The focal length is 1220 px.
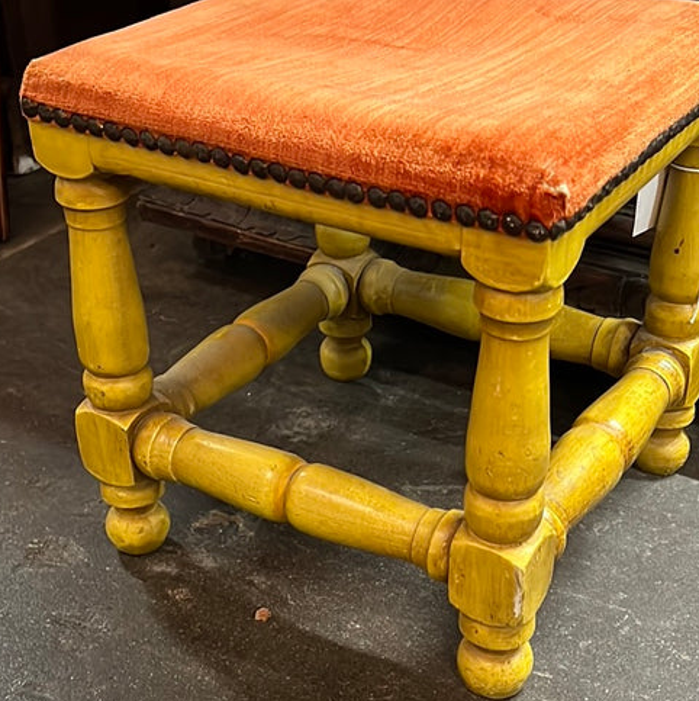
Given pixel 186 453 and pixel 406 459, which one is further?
pixel 406 459

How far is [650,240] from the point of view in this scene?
1.07 m

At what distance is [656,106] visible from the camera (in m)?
0.69

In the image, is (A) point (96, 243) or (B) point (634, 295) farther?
(B) point (634, 295)

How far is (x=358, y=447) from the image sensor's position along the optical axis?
3.49ft

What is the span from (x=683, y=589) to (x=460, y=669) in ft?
0.64

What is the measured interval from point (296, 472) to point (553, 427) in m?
0.34

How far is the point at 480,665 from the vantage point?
797 mm

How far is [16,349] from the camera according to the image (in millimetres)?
1216

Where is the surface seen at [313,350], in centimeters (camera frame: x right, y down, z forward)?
(-4, 0, 121)

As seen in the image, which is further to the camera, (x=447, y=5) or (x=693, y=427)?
(x=693, y=427)

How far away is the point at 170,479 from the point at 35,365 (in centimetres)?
37

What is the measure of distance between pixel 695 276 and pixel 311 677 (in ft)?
1.33

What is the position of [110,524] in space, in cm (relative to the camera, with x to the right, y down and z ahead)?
(-18, 13, 93)

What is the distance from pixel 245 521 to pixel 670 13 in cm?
50

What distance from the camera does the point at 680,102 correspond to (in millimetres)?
717

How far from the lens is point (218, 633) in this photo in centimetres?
87

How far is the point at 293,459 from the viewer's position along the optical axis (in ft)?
2.75

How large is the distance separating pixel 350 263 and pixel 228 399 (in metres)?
0.18

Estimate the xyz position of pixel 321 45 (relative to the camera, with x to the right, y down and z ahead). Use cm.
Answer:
(-2, -20, 78)

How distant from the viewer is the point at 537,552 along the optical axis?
0.75 meters

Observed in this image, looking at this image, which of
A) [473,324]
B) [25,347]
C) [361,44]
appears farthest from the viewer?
[25,347]

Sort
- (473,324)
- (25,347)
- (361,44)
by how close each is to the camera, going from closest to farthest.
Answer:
(361,44), (473,324), (25,347)
